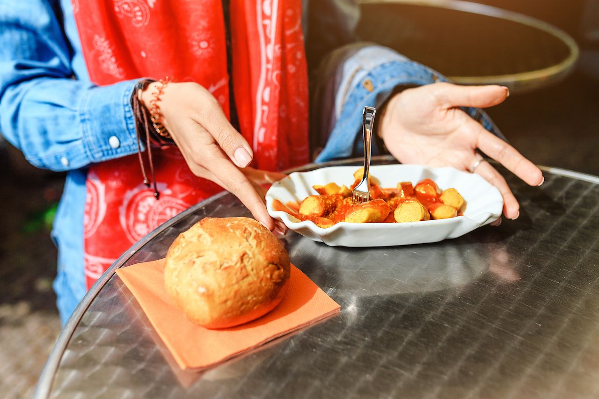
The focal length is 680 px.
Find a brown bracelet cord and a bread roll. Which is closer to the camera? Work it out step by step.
Brown bracelet cord: pixel (147, 129), depth ≈ 67.0 cm
Bread roll: pixel (226, 271), depth ≈ 51.7 cm
Compare the depths: 51.7 < 67.0
Closer to the camera: bread roll
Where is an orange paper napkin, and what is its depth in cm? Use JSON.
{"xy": [224, 339], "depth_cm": 51.8}
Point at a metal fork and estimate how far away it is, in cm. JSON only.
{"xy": [367, 136], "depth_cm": 64.4}
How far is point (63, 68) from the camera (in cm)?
73.1
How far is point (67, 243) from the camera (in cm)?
75.5
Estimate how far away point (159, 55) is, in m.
0.702
